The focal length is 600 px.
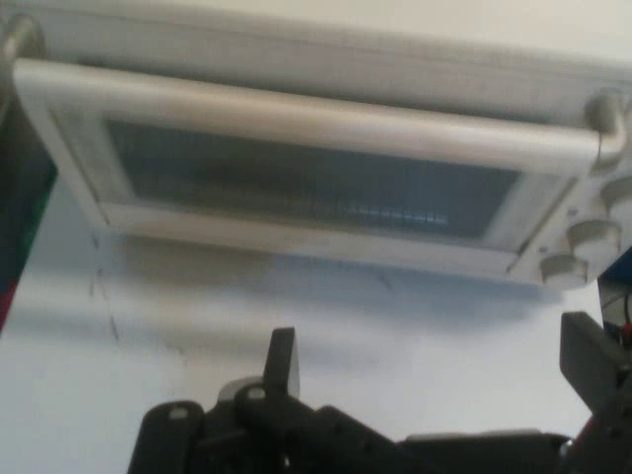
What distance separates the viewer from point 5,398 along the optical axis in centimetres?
54.3

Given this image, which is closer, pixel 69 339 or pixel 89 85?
pixel 89 85

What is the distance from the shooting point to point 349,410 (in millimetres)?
557

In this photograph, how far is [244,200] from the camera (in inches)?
21.32

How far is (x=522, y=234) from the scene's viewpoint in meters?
0.52

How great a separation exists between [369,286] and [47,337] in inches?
12.44

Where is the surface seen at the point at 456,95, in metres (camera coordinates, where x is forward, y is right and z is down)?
(0.374, 0.087, -0.088)

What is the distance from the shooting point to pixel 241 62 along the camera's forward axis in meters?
0.37

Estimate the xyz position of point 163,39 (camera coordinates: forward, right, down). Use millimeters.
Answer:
(362, -92, -118)

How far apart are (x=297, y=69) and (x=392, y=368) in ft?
1.07

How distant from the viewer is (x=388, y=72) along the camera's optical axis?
36.4 centimetres

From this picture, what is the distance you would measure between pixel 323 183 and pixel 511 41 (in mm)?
208

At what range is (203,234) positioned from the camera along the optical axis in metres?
0.58

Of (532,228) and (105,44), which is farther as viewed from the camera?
(532,228)

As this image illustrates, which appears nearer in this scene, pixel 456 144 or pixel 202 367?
pixel 456 144

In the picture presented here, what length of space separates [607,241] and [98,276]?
18.43 inches

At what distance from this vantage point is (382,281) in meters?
0.62

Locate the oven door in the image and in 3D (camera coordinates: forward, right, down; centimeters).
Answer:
(306, 188), at (51.7, -0.9, -4.2)
